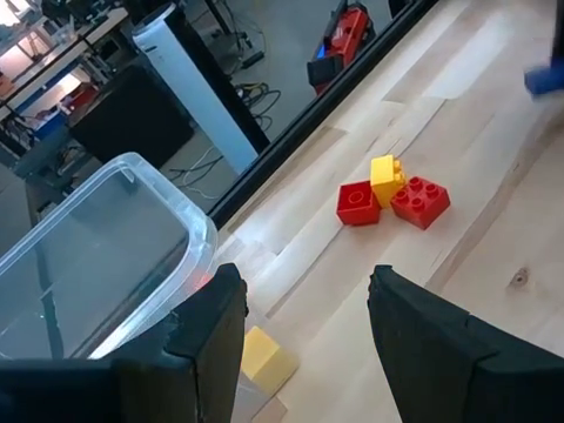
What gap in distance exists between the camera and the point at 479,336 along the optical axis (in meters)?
0.07

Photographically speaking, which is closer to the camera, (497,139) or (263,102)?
(497,139)

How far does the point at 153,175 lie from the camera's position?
0.829 ft

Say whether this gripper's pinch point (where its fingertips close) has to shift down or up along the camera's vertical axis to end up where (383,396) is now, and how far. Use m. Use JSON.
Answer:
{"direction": "down", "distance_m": 0.097}

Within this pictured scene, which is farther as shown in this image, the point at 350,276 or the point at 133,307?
the point at 133,307

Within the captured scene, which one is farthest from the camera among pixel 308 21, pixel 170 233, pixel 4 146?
pixel 308 21

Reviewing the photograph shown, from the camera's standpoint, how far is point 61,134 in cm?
251.0

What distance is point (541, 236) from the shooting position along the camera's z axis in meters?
0.26

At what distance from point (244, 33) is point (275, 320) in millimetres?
3390

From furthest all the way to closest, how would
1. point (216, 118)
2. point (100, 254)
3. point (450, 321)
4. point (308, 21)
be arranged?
point (308, 21) → point (216, 118) → point (100, 254) → point (450, 321)

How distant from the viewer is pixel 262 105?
245.7 cm

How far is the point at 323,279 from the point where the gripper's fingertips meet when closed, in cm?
21.7

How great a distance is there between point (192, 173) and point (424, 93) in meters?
2.06

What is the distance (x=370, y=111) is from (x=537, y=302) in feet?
0.89

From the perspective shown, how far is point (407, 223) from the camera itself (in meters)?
0.32

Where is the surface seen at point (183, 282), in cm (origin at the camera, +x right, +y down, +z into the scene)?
(-4.5, 3.3, 17.4)

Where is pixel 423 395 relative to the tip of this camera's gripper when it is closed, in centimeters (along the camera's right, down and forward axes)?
(2.0, 1.6, -3.5)

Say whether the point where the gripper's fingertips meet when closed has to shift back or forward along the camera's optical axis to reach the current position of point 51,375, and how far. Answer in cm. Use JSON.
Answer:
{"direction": "back", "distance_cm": 7.5}

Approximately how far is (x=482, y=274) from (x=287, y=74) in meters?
2.49

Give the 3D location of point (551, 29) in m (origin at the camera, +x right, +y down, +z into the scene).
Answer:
(0.266, -0.179, 0.380)

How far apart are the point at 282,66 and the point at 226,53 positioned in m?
0.78

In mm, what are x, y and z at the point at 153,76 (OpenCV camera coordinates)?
(-806, -841, 2361)

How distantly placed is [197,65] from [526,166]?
3.179ft

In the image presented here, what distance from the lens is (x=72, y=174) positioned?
2843mm

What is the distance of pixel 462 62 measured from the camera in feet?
1.35

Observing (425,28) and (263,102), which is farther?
(263,102)

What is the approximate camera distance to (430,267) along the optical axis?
0.28 meters
